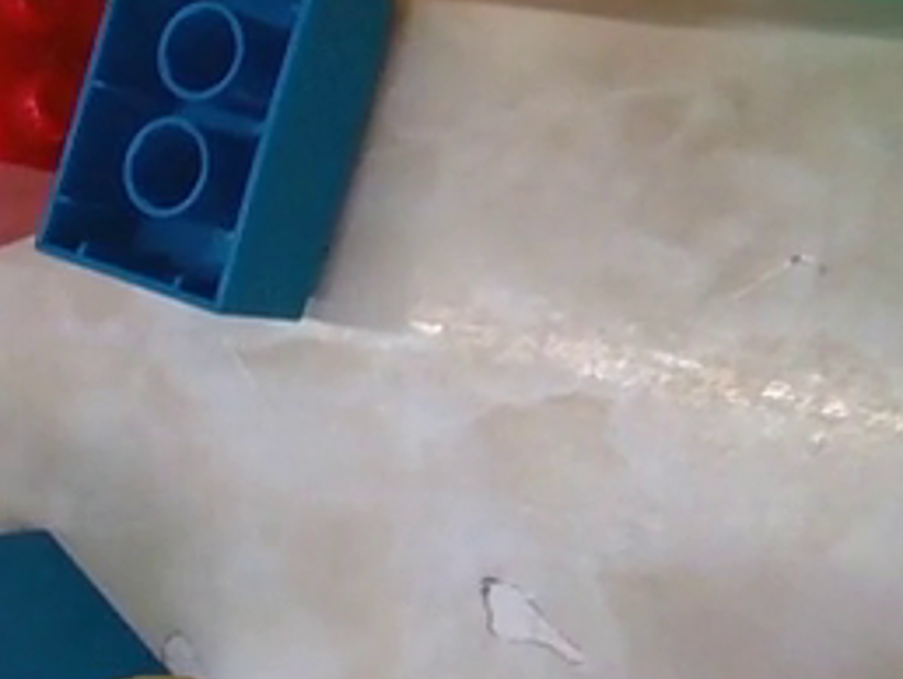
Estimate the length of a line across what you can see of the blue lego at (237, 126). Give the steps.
True size ≈ 3.7 cm
Opposite edges: (87, 81), (358, 163)
Size in the image = √((358 - 87)² + (163 - 81)²) = 283 px
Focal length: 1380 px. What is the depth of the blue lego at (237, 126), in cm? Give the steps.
Distance = focal length × true size / size in the image = 1380 × 3.7 / 283 = 18.0 cm
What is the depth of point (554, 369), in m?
0.182
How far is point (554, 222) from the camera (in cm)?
18.5
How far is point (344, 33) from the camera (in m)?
0.183
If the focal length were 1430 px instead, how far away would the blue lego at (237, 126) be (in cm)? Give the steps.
Distance = focal length × true size / size in the image = 1430 × 3.7 / 283 = 18.7 cm
